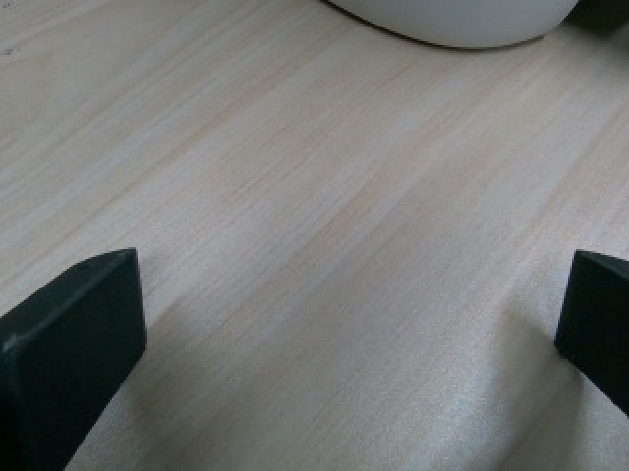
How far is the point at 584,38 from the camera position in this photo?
147 mm

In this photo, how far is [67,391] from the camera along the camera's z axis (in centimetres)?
6.0

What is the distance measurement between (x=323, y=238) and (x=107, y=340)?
5.9 centimetres

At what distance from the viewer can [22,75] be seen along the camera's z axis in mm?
138

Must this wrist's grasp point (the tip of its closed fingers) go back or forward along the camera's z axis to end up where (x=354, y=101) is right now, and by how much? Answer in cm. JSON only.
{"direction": "forward", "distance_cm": 2.0}

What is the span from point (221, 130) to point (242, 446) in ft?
0.28

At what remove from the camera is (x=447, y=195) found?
0.389ft

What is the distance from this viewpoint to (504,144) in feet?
0.41

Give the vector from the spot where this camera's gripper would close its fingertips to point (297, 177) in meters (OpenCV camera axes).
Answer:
(-0.014, -0.024, 0.007)

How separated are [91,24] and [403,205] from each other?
0.416 feet

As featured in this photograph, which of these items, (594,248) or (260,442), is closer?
(260,442)

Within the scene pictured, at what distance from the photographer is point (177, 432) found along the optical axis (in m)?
0.09

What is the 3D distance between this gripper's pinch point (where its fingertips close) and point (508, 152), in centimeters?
5.9

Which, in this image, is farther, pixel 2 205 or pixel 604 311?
pixel 2 205

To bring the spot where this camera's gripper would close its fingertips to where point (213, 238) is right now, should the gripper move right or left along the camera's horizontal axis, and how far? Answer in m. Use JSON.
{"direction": "left", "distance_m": 0.036}

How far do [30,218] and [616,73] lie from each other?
0.18 meters

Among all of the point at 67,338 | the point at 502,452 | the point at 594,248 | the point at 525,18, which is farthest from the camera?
the point at 525,18

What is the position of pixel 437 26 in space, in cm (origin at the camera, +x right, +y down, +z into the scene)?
(3.9, -6.7, 13.5)

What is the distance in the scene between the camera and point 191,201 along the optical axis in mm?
117

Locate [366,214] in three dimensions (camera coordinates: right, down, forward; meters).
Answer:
(0.014, -0.006, 0.116)

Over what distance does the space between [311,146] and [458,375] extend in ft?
0.24

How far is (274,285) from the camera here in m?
0.11

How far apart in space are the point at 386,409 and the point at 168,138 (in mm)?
96

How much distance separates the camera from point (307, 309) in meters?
0.10

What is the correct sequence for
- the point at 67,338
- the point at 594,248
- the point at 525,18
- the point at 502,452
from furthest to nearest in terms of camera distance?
1. the point at 525,18
2. the point at 594,248
3. the point at 502,452
4. the point at 67,338

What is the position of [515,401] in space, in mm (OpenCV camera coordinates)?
(45, 37, 95)
